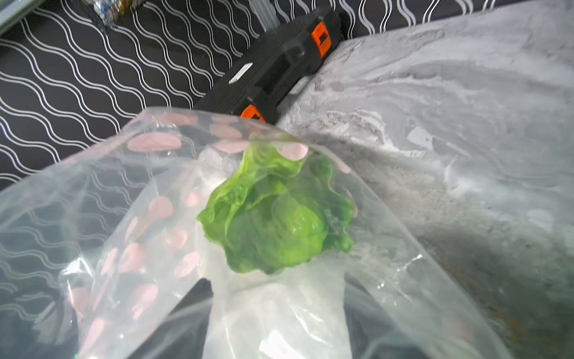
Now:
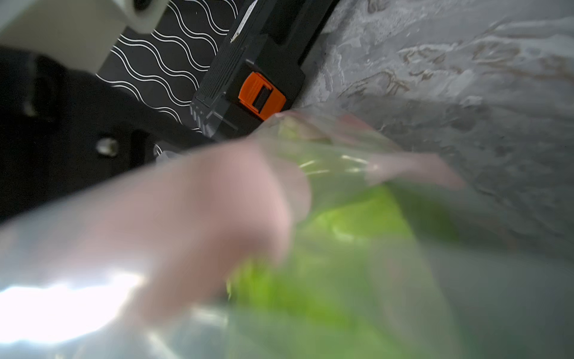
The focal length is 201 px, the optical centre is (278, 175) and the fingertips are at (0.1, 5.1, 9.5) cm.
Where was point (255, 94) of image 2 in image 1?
[250, 117]
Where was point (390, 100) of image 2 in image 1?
[320, 131]
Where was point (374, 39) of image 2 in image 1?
[316, 103]
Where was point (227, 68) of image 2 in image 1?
[229, 99]
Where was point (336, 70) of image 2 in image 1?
[296, 114]
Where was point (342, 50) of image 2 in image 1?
[300, 105]
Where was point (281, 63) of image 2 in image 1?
[267, 104]
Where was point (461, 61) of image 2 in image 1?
[346, 119]
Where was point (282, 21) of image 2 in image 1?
[268, 81]
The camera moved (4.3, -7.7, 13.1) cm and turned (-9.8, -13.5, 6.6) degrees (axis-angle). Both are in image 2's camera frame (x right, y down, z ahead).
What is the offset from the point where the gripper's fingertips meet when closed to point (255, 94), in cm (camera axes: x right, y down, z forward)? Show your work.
Same point in image 1: (250, 117)
Lens distortion: small
Without the rotation = (250, 117) rotated by (9.8, 13.5, -6.6) degrees = (288, 79)
Parallax in x = 288 - 255 = 33 px
Pixels from centre = 288 - 278 = 10 px
Depth = (focal length * move right - pixels from centre * move ahead) / parallax = (201 * 4.3 - 10 * 13.1) / 33 = (864.3 - 131) / 33 = 733.3 / 33 = 22.2 cm
Right of the camera ~ -2.6 cm
Down from the camera ~ -8.3 cm
From the fingertips = (right, down, depth) - fingertips = (-2.6, -8.3, 22.2) - (0.1, 5.1, 9.5) = (-2.7, -13.4, 12.7) cm
Would the fingertips close on that exact spot? no
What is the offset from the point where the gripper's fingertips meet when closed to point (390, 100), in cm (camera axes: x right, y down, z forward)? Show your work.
Same point in image 1: (320, 131)
Lens distortion: small
Without the rotation = (320, 131) rotated by (9.8, 13.5, -6.6) degrees = (369, 79)
Parallax in x = 369 - 390 = -21 px
Pixels from centre = 369 - 278 = 91 px
Depth = (focal length * move right - pixels from centre * move ahead) / parallax = (201 * 4.3 - 91 * 13.1) / (-21) = (864.3 - 1192.1) / (-21) = -327.8 / (-21) = 15.6 cm
Right of the camera ~ 8.8 cm
Down from the camera ~ -5.4 cm
From the fingertips = (right, down, depth) - fingertips = (8.8, -5.4, 15.6) - (0.1, 5.1, 9.5) = (8.7, -10.5, 6.1) cm
Would the fingertips close on that exact spot? no
